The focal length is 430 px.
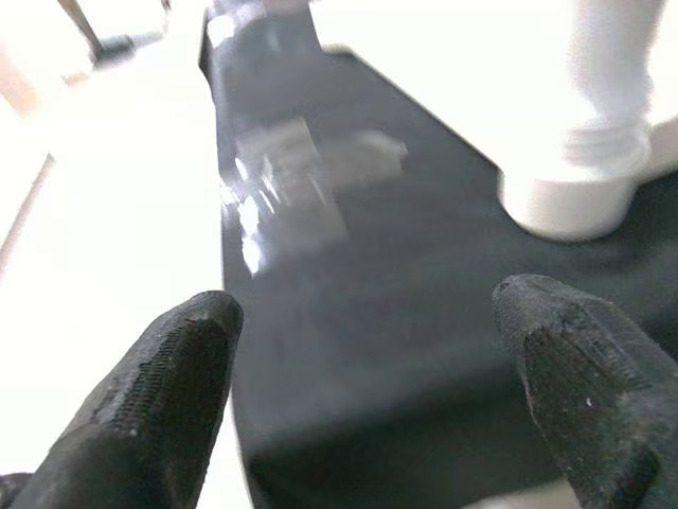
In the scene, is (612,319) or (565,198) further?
(565,198)

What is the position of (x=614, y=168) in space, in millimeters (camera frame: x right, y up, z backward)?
(127, 40, -202)

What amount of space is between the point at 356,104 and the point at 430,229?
0.213 m

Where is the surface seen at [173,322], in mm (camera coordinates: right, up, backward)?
(-32, -13, -80)

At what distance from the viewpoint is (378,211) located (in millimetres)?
280

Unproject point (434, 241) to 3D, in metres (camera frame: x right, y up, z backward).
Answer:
(0.052, 0.007, -0.248)

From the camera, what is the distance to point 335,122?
0.397m

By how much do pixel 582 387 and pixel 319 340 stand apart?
0.515 ft

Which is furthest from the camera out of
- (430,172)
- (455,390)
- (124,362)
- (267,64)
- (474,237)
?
(267,64)

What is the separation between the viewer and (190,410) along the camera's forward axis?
72mm

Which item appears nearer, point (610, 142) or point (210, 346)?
point (210, 346)

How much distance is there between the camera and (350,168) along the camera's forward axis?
328 millimetres

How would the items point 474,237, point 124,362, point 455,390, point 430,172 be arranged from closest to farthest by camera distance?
1. point 124,362
2. point 455,390
3. point 474,237
4. point 430,172

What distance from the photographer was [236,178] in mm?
362

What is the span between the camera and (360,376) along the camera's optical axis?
19.6 cm

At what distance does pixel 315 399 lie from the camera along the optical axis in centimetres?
19.9

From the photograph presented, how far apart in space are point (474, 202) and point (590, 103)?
0.093m

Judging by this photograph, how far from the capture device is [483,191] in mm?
273

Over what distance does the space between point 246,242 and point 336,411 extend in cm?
14.0

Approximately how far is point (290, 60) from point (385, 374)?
488 mm

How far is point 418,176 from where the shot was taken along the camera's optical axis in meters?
0.301

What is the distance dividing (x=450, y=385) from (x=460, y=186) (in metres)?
0.142

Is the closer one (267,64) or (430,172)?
(430,172)
